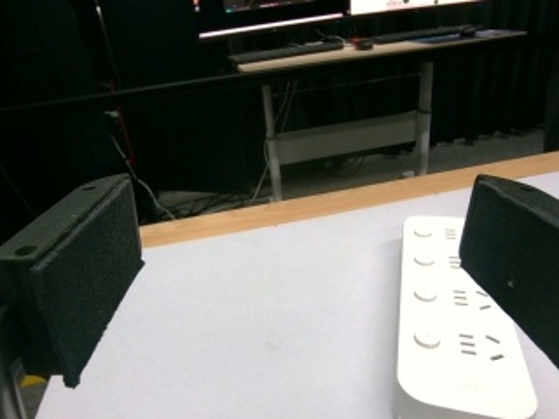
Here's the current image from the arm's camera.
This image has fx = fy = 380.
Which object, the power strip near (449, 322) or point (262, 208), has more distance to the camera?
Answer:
point (262, 208)
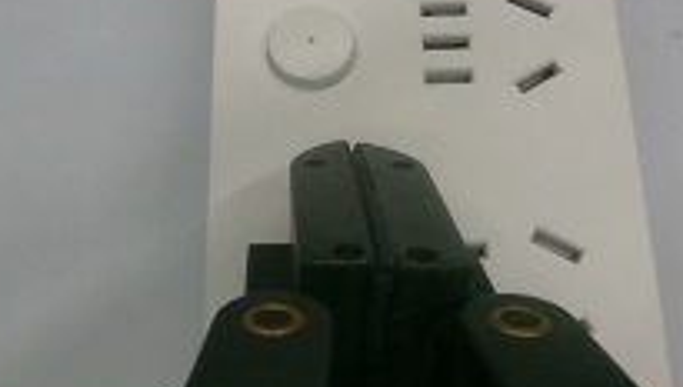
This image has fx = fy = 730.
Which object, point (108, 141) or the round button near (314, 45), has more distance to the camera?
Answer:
point (108, 141)
